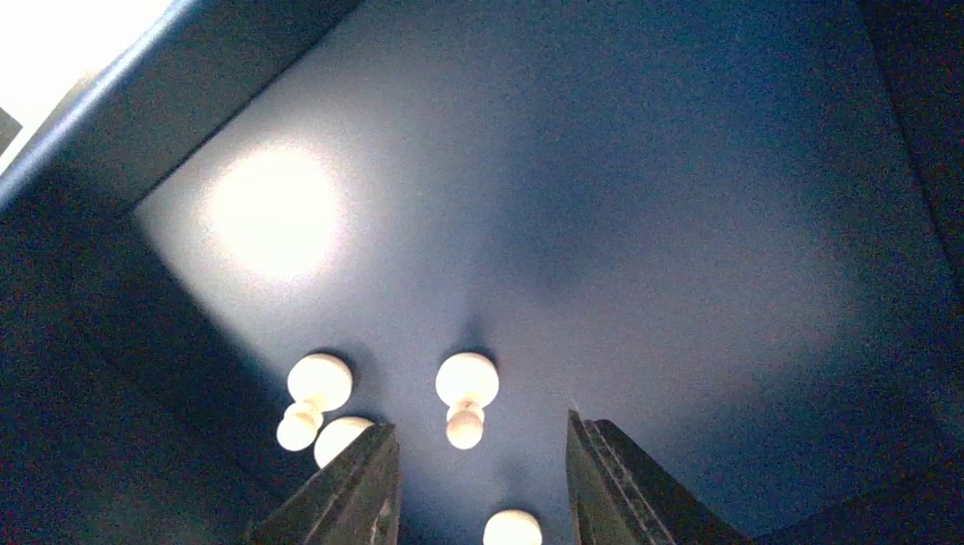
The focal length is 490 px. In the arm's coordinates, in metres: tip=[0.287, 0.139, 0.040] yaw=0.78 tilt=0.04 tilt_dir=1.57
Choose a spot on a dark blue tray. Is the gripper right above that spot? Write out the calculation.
Dark blue tray: pixel (705, 227)
Spot straight below the gripper: (491, 364)
Gap right in the image ≈ 0.049 m
Gap up in the image ≈ 0.034 m
Image right, in the arm's axes = (cos(yaw), sin(yaw)) = (cos(0.78), sin(0.78)) = (0.711, 0.703)
Image up, in the arm's axes = (-sin(yaw), cos(yaw)) = (-0.703, 0.711)
Move = gap right × image right + gap up × image up = 0.049 × (0.711, 0.703) + 0.034 × (-0.703, 0.711) = (0.011, 0.059) m
New position = tip + move = (0.287, 0.139) + (0.011, 0.059) = (0.298, 0.198) m
Length of the move = √(0.011² + 0.059²) = 0.060 m
Lined up (within 0.02 m)? 0.060 ≥ 0.02, so no
